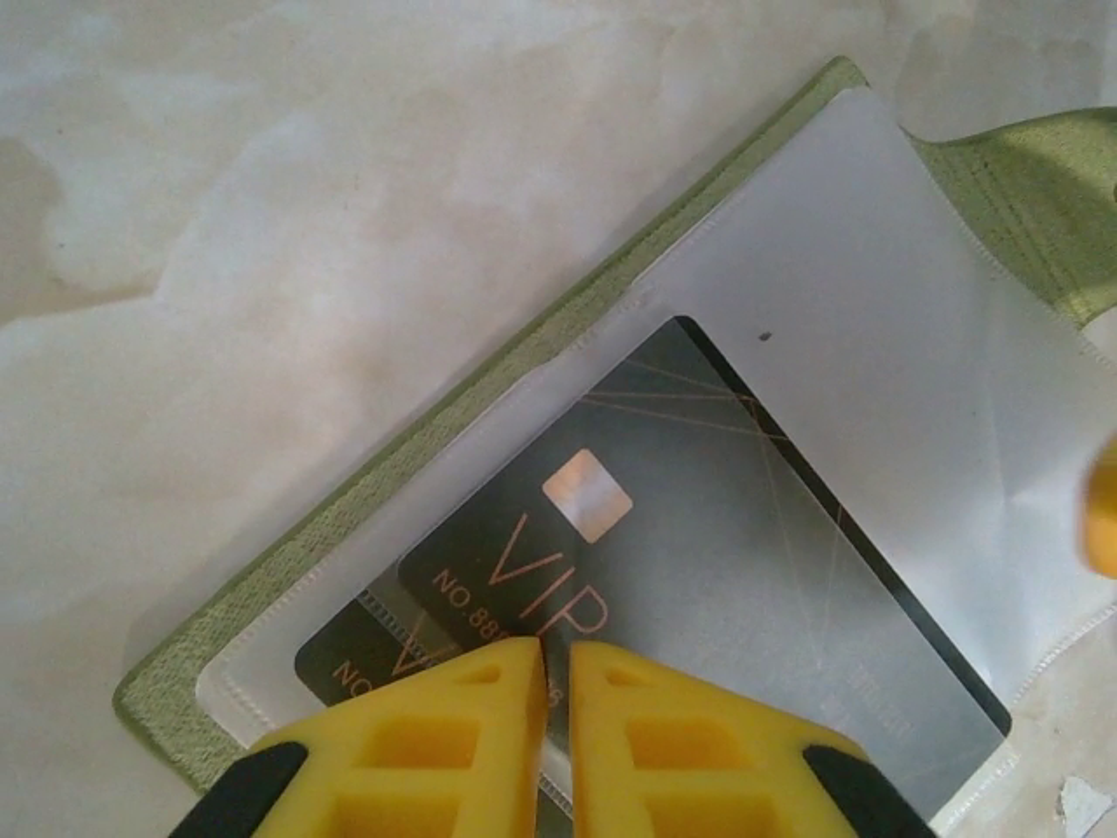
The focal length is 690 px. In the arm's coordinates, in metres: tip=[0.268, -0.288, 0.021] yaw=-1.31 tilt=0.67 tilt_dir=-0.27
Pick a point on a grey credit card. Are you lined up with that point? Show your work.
Grey credit card: pixel (660, 524)
Going straight down, the gripper lands at: (533, 663)
Offset right in the picture ≈ 0.020 m
Offset up in the picture ≈ 0.021 m
Picture right, in the arm's axes = (cos(yaw), sin(yaw)) = (cos(-1.31), sin(-1.31)) = (0.258, -0.966)
Picture up, in the arm's axes = (-sin(yaw), cos(yaw)) = (0.966, 0.258)
Move = offset right * picture right + offset up * picture up = 0.020 * (0.258, -0.966) + 0.021 * (0.966, 0.258) = (0.025, -0.014) m
Target = tip + move = (0.268, -0.288) + (0.025, -0.014) = (0.293, -0.302) m
Length of the move = sqrt(0.025^2 + (-0.014)^2) = 0.029 m
Lined up (within 0.02 m)? 0.029 >= 0.02, so no
